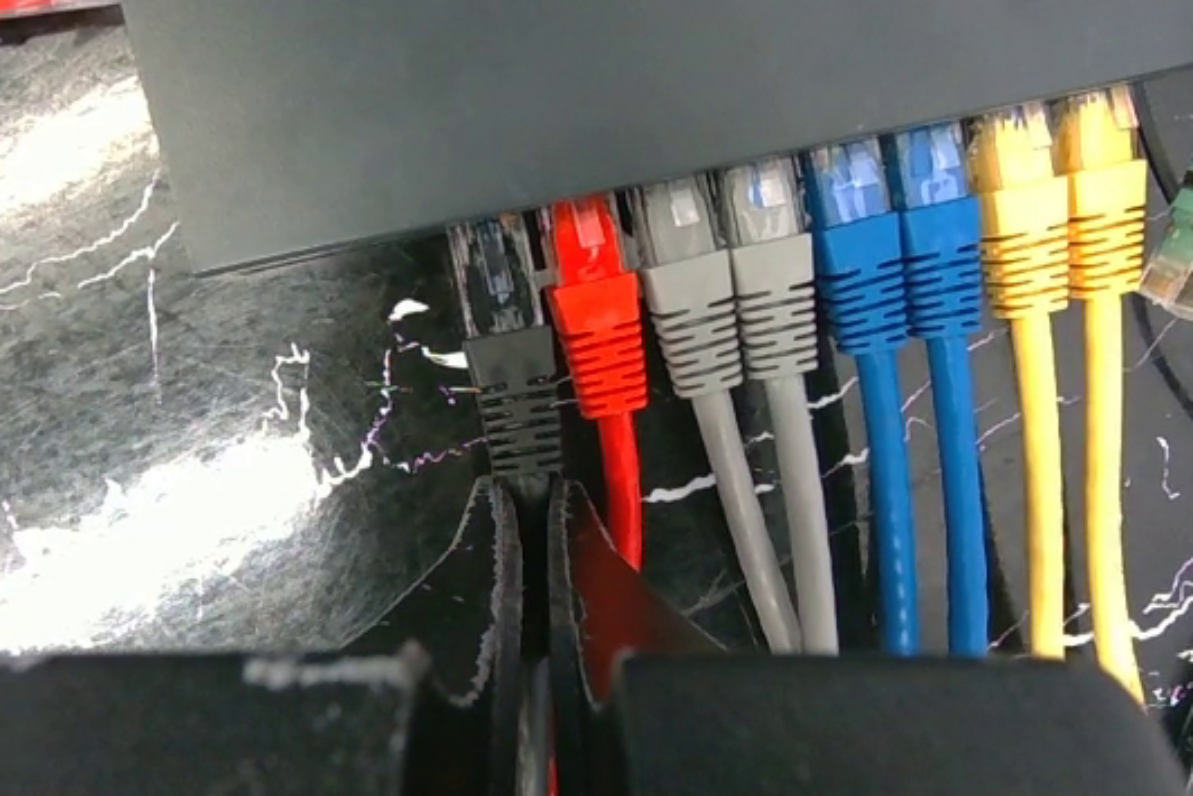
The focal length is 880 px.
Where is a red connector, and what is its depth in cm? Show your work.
Pixel: (595, 297)
Edge pixels: (576, 385), (645, 379)
Span in pixels = √((645 − 576)² + (385 − 379)²) = 69 px
Physical span ≈ 1.1 cm
Distance = focal length × physical span ÷ span in pixels = 880 × 1.1 ÷ 69 = 14.0 cm
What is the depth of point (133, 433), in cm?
14.4
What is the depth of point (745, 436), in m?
0.16
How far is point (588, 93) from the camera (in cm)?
12.2
